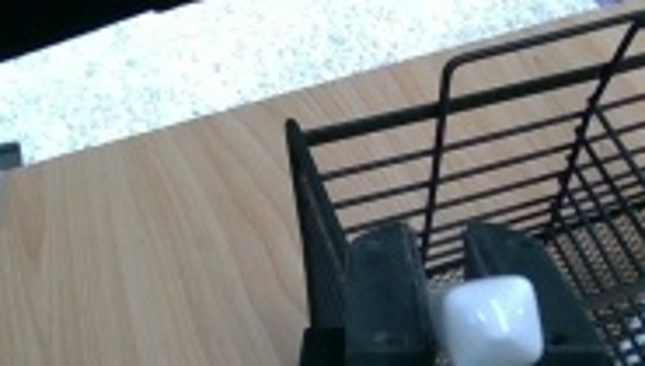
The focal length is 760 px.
The depth of the surface at (249,67) exceeds that of the surface at (353,158) by 1031 mm.
Relative to the camera, the surface at (549,61) sits at a depth of 451 mm.
The distance from the camera to the surface at (61,238) is 384 mm.
Comparing how far the surface at (437,43) and the surface at (207,148) are from the camera, the nearer is the surface at (207,148).
The distance from the camera to the surface at (162,88) is 1423 mm.
